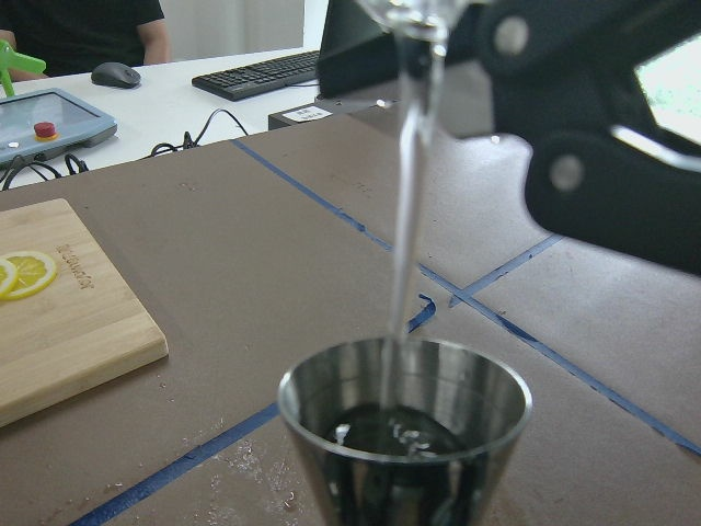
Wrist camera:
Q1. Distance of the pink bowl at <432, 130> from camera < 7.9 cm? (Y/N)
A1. Not in view

Q2. Compute the depth of the spot at <207, 240> in camera coordinates. In centimeters, please.
A2. 49.3

Q3. In this picture, how far from the camera is the steel jigger at <404, 423>? In centimeters, please.
A3. 17.5

